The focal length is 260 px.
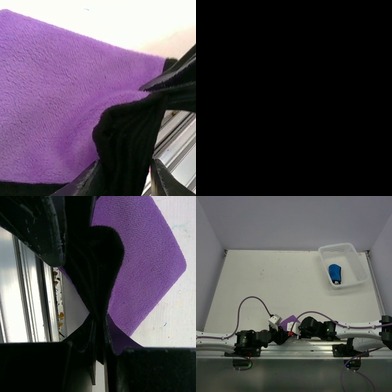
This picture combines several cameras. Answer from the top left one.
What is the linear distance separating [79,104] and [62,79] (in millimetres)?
22

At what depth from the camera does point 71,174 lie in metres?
0.181

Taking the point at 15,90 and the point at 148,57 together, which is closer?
the point at 15,90

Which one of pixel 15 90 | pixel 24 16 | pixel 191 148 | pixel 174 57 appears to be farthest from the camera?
pixel 174 57

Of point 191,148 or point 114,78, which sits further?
point 191,148

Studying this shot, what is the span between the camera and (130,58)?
0.715ft

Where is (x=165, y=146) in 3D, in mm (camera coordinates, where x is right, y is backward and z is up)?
(64, -237, -47)

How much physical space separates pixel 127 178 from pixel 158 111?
0.047 meters

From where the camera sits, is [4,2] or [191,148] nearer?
[4,2]

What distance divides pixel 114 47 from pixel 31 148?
103mm

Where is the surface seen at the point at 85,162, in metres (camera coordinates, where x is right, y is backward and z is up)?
(-0.009, -0.186, -0.047)

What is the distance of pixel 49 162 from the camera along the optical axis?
17.7cm

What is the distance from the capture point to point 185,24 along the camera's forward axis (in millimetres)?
299

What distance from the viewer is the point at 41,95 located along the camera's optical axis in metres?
0.189

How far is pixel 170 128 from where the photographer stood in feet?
0.810

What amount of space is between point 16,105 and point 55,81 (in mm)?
33

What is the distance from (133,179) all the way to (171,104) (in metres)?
0.058

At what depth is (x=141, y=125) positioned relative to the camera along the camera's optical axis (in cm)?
15.7

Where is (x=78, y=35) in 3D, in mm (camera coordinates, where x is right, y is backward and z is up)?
(-14, -214, 49)

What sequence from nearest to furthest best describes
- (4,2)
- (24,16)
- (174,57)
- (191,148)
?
(24,16) → (4,2) → (191,148) → (174,57)

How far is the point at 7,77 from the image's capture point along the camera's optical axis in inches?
7.16

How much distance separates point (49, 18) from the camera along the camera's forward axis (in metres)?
0.236

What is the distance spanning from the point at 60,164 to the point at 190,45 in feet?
0.668
